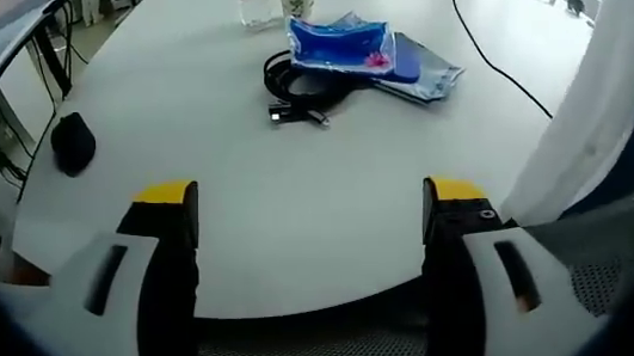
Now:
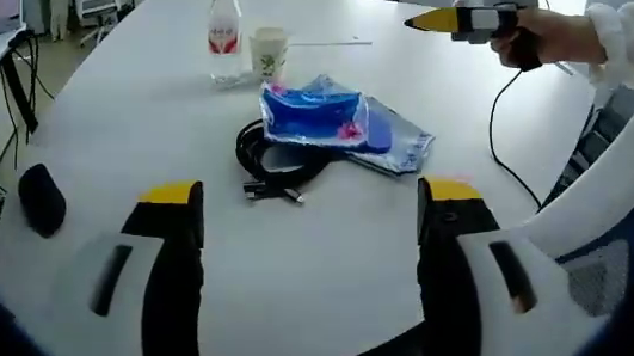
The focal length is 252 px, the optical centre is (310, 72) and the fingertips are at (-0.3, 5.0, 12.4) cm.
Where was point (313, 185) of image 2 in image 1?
[339, 109]
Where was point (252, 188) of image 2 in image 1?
[277, 110]
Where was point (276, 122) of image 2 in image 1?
[303, 50]
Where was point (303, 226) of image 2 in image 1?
[326, 150]
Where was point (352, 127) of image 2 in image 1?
[380, 57]
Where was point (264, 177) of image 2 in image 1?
[290, 99]
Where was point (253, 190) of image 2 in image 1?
[278, 113]
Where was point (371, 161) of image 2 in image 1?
[399, 89]
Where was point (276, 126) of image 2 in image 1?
[303, 54]
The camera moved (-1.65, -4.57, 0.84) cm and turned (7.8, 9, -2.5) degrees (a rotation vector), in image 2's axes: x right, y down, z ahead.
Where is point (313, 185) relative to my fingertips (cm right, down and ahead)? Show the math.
Same point in image 1: (339, 109)
Lens distortion: too large to triangulate
Depth by eye ~ 25.9 cm
Right of the camera ~ 0.3 cm
Down from the camera ~ 12.6 cm
Offset = (right, down, depth) - fingertips = (0.3, 12.6, 25.9) - (-0.3, 5.0, 12.4) = (0.6, 7.6, 13.5) cm
Between the fingers? no
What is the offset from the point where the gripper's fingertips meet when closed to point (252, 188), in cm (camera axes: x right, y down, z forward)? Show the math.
Same point in image 1: (277, 110)
Lens distortion: too large to triangulate
Depth by eye ~ 22.9 cm
Right of the camera ~ -5.8 cm
Down from the camera ~ 11.6 cm
Offset = (right, down, depth) - fingertips = (-5.8, 11.6, 22.9) - (-0.3, 5.0, 12.4) = (-5.5, 6.6, 10.5) cm
Between the fingers? no
